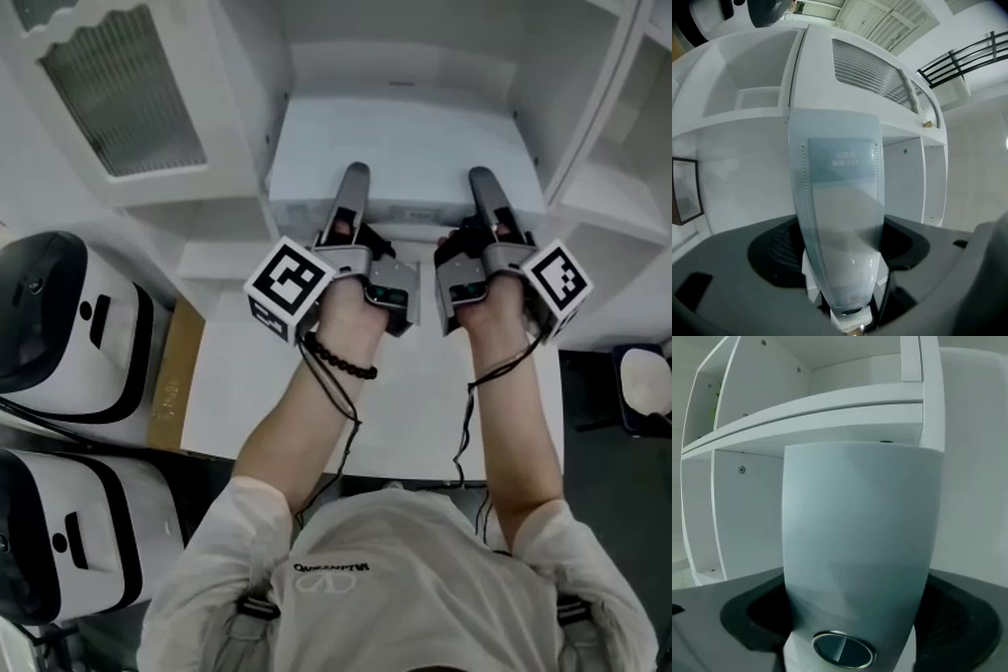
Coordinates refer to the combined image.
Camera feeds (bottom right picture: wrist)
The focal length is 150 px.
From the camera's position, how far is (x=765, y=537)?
0.34 m

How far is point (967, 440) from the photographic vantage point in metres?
0.24

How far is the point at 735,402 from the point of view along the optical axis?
221mm

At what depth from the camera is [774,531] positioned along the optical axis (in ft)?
1.21

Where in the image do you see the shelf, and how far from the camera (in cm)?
(818,416), 11.7 cm

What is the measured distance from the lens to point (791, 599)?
66 mm

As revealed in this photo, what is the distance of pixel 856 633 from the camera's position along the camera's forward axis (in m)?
0.06

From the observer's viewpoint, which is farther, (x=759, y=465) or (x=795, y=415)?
(x=759, y=465)

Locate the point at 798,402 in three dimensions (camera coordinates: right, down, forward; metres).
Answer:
(-0.041, -0.095, 0.124)

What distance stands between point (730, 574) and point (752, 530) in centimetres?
10.3

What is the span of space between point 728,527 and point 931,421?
342mm

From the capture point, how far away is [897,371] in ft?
0.88

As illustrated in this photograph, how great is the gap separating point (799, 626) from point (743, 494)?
0.936 ft

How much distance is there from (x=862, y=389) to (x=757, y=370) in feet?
0.99

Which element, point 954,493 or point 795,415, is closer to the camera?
point 795,415

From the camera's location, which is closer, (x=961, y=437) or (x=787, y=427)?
(x=787, y=427)

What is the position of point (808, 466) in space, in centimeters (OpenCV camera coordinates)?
(-1.1, -1.3, 5.3)

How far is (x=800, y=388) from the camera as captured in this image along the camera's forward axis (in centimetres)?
35.2
